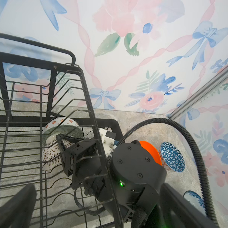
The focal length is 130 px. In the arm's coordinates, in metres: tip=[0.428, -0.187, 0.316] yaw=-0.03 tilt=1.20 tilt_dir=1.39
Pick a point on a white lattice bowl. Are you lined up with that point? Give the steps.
White lattice bowl: at (50, 155)
Where the gripper would land if it went straight down: (52, 221)
Gap right in the picture ≈ -0.037 m
Gap up in the picture ≈ 0.102 m
Picture right, in the arm's axes = (cos(yaw), sin(yaw)) = (cos(-0.03), sin(-0.03)) = (1.000, -0.030)
Picture up, in the arm's axes = (-sin(yaw), cos(yaw)) = (0.030, 1.000)
Move = gap right × picture right + gap up × picture up = -0.037 × (1.000, -0.030) + 0.102 × (0.030, 1.000) = (-0.034, 0.103) m
New position = tip + move = (0.428, -0.187) + (-0.034, 0.103) = (0.394, -0.084) m
Length of the move = √((-0.034)² + 0.103²) = 0.108 m
Lined up (within 0.02 m)? 0.108 ≥ 0.02, so no
